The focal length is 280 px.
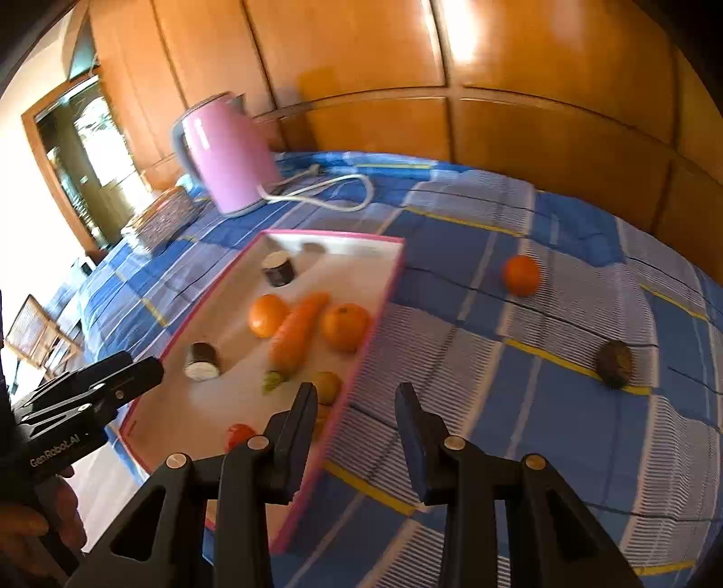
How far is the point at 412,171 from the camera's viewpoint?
0.445 metres

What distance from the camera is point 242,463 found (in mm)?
65

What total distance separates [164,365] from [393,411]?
0.223 meters

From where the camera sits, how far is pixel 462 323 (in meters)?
0.235

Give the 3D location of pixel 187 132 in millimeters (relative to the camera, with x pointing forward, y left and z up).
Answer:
(358, 308, 336)

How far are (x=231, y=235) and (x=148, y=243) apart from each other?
0.242 m

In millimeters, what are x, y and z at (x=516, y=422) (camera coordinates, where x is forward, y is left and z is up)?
(167, -117, -77)

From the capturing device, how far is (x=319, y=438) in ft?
0.569

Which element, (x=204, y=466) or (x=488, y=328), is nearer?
(x=204, y=466)

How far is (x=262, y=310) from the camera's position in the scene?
9.64 inches

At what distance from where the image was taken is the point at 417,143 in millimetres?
417

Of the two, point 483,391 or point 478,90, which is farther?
point 478,90

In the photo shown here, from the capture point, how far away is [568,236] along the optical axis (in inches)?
10.56

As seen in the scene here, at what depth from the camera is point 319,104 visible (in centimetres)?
43.7

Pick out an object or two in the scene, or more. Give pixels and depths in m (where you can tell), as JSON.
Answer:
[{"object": "checked cloth", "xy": [520, 371], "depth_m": 0.193}, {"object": "dark fruit", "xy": [613, 358]}]

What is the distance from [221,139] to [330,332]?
413 mm

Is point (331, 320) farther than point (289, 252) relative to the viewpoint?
No

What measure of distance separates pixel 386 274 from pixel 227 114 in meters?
0.397
